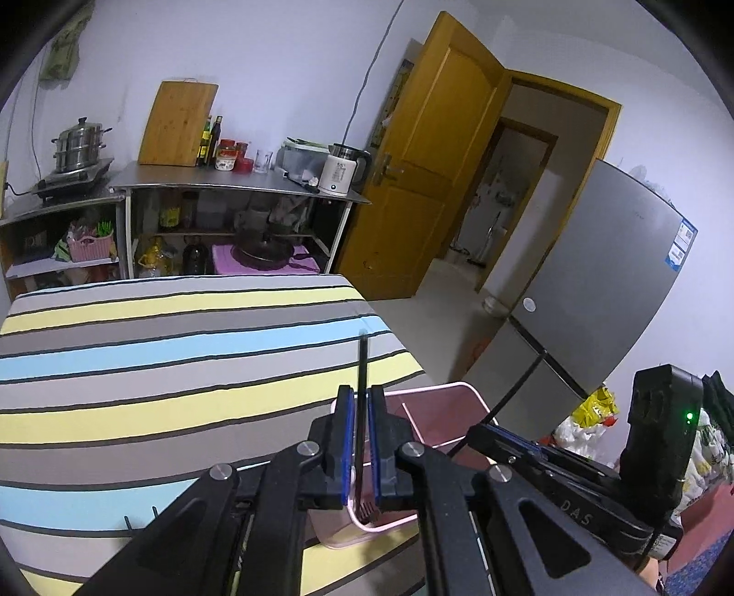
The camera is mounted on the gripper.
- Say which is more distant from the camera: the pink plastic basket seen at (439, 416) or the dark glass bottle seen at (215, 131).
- the dark glass bottle
